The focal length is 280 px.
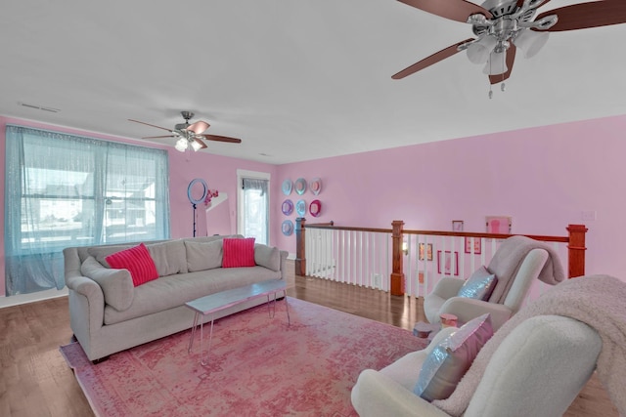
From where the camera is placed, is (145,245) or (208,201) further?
(208,201)

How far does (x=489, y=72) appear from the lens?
5.55ft

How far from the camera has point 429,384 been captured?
0.99m

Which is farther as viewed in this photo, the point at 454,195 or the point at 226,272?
the point at 454,195

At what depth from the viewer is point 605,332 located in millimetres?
655

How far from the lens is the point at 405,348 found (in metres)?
2.40

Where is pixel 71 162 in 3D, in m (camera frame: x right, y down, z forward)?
(-3.38, -0.65, 3.93)

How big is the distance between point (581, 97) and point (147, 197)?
584 cm

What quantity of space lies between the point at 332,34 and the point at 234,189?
4682 millimetres

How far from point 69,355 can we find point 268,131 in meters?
3.24

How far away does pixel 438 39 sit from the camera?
6.23ft

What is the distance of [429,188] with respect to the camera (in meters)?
4.81

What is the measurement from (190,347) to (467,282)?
2.37 m

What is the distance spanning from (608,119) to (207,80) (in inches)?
185

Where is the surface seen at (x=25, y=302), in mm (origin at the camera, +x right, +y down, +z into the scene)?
(-3692, 1208, 3600)

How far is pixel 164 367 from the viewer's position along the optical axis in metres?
2.14

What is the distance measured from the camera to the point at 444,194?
466 cm

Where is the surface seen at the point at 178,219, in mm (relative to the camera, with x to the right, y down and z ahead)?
(-2474, 198, 5148)

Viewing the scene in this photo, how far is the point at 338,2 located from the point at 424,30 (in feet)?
2.03

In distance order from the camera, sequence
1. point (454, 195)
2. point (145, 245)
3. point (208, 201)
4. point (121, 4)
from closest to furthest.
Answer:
point (121, 4) < point (145, 245) < point (454, 195) < point (208, 201)

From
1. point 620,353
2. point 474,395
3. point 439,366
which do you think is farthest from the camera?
point 439,366

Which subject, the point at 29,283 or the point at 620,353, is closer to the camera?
the point at 620,353

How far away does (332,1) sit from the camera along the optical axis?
5.12 ft
